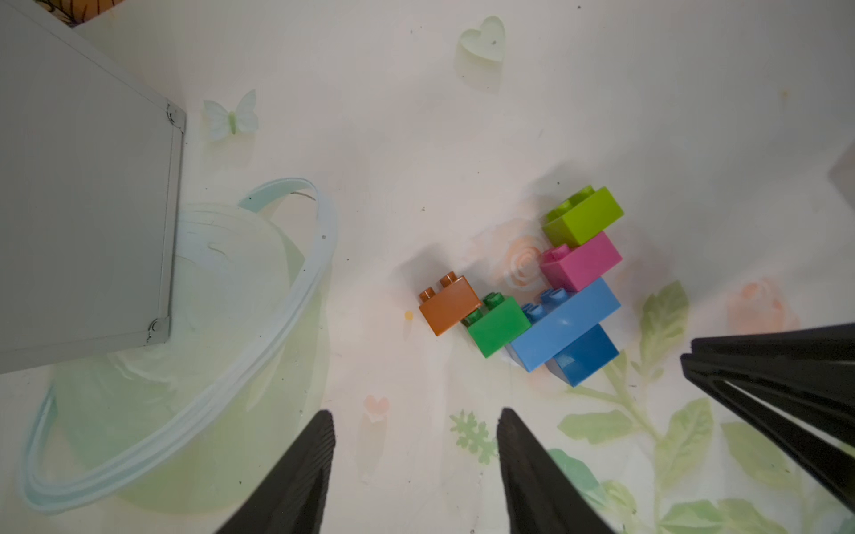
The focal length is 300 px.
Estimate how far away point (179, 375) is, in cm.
21.1
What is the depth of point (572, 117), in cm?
21.9
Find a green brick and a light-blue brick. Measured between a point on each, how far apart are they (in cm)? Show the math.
Green brick: pixel (586, 214), depth ≈ 18.2 cm
Light-blue brick: pixel (565, 319), depth ≈ 17.5 cm
Gap across the image ≈ 6.1 cm
Depth gap = 18.2 - 17.5 = 0.7 cm
Distance = √(gap across the image² + depth gap²) = √(6.1² + 0.7²) = 6.1 cm
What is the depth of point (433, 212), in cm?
21.6
